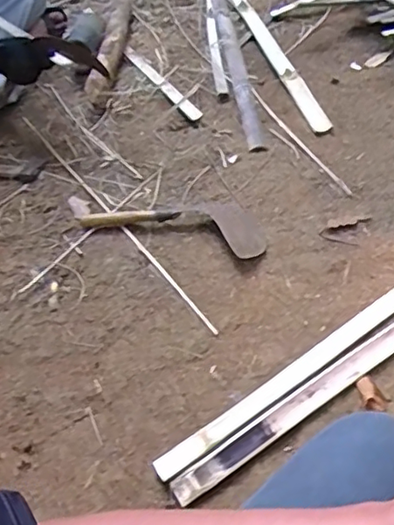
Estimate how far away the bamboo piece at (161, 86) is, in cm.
148.2
